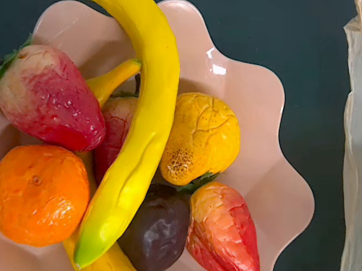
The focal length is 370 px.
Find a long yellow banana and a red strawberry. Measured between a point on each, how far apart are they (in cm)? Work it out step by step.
Long yellow banana: at (141, 104), depth ~ 24.5 cm
Red strawberry: at (50, 104), depth ~ 21.5 cm
Offset in the image plane ~ 5.0 cm
Depth offset = 24.5 - 21.5 = 3.0 cm
Straight-line distance = sqrt(offset in the image plane**2 + depth offset**2) = sqrt(5.0**2 + 3.0**2) = 5.8 cm
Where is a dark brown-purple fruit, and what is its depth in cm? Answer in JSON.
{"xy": [160, 227], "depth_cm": 24.6}
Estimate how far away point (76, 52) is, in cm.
27.5
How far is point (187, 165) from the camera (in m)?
0.249
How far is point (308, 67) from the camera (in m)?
0.413
